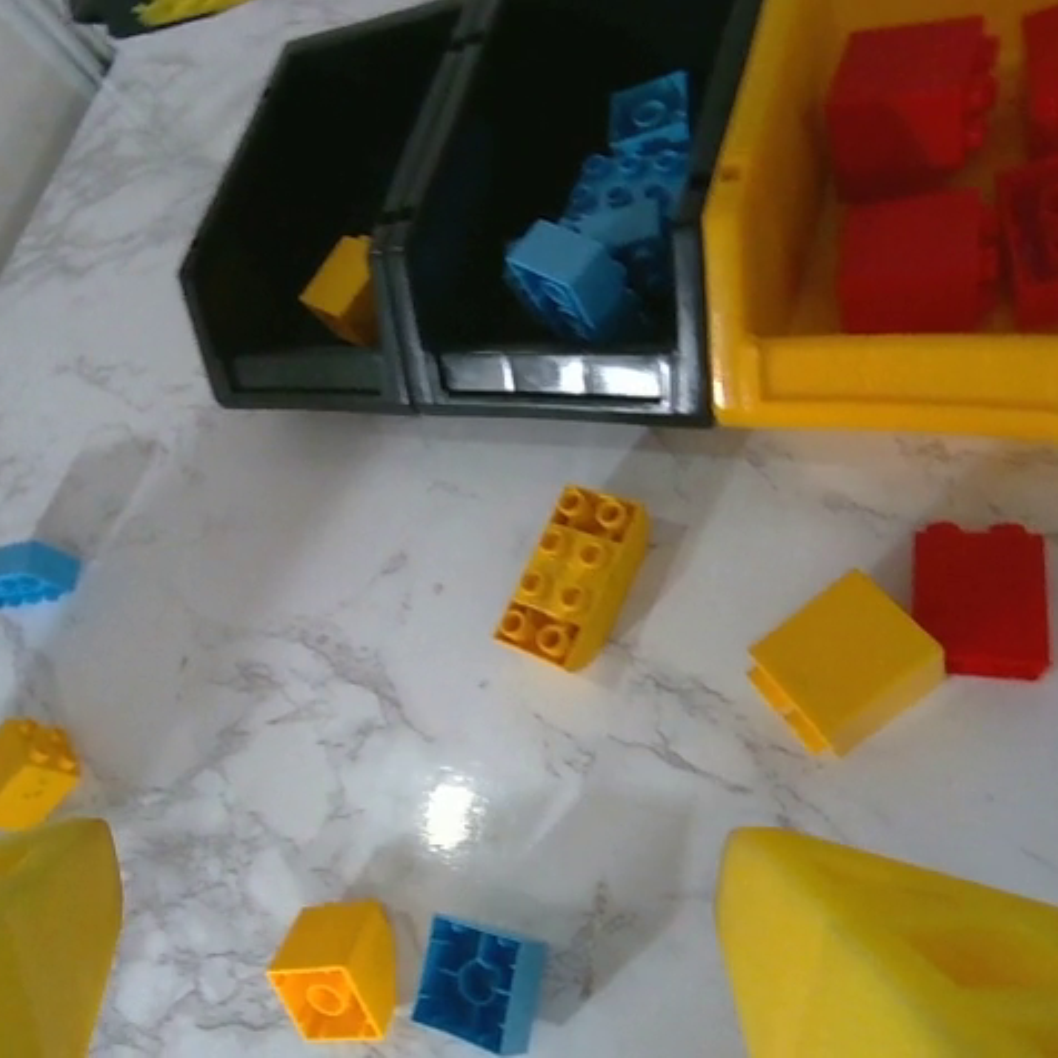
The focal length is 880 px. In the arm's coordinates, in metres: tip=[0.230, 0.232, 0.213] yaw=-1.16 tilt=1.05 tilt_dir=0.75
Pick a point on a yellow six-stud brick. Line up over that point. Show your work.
Yellow six-stud brick: pixel (574, 574)
Where the gripper would land: (779, 973)
Gap right in the image ≈ -0.040 m
Gap up in the image ≈ 0.123 m
Image right, in the arm's axes = (cos(yaw), sin(yaw)) = (cos(-1.16), sin(-1.16)) = (0.399, -0.917)
Image up, in the arm's axes = (-sin(yaw), cos(yaw)) = (0.917, 0.399)
Move = gap right * image right + gap up * image up = -0.040 * (0.399, -0.917) + 0.123 * (0.917, 0.399) = (0.097, 0.086) m
Goal = tip + move = (0.230, 0.232) + (0.097, 0.086) = (0.327, 0.318) m
Distance to move = sqrt(0.097^2 + 0.086^2) = 0.130 m
Lined up before the move (within 0.02 m)? 0.130 >= 0.02, so no
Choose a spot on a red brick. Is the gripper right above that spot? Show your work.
Red brick: pixel (983, 599)
Where the gripper would land: (779, 973)
Gap right in the image ≈ 0.075 m
Gap up in the image ≈ 0.089 m
Image right, in the arm's axes = (cos(yaw), sin(yaw)) = (cos(-1.16), sin(-1.16)) = (0.399, -0.917)
Image up, in the arm's axes = (-sin(yaw), cos(yaw)) = (0.917, 0.399)
Move = gap right * image right + gap up * image up = 0.075 * (0.399, -0.917) + 0.089 * (0.917, 0.399) = (0.112, -0.033) m
Goal = tip + move = (0.230, 0.232) + (0.112, -0.033) = (0.342, 0.199) m
Distance to move = sqrt(0.112^2 + (-0.033)^2) = 0.117 m
Lined up (within 0.02 m)? 0.117 >= 0.02, so no
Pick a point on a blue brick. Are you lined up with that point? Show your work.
Blue brick: pixel (478, 983)
Where the gripper would land: (779, 973)
Gap right in the image ≈ -0.087 m
Gap up in the image ≈ -0.001 m
Image right, in the arm's axes = (cos(yaw), sin(yaw)) = (cos(-1.16), sin(-1.16)) = (0.399, -0.917)
Image up, in the arm's axes = (-sin(yaw), cos(yaw)) = (0.917, 0.399)
Move = gap right * image right + gap up * image up = -0.087 * (0.399, -0.917) + (-0.001) * (0.917, 0.399) = (-0.036, 0.079) m
Goal = tip + move = (0.230, 0.232) + (-0.036, 0.079) = (0.194, 0.311) m
Distance to move = sqrt((-0.036)^2 + 0.079^2) = 0.087 m
Lined up (within 0.02 m)? 0.087 >= 0.02, so no
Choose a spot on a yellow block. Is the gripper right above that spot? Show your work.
Yellow block: pixel (843, 659)
Where the gripper would land: (779, 973)
Gap right in the image ≈ 0.036 m
Gap up in the image ≈ 0.074 m
Image right, in the arm's axes = (cos(yaw), sin(yaw)) = (cos(-1.16), sin(-1.16)) = (0.399, -0.917)
Image up, in the arm's axes = (-sin(yaw), cos(yaw)) = (0.917, 0.399)
Move = gap right * image right + gap up * image up = 0.036 * (0.399, -0.917) + 0.074 * (0.917, 0.399) = (0.082, -0.003) m
Goal = tip + move = (0.230, 0.232) + (0.082, -0.003) = (0.312, 0.229) m
Distance to move = sqrt(0.082^2 + (-0.003)^2) = 0.082 m
Lined up (within 0.02 m)? 0.082 >= 0.02, so no
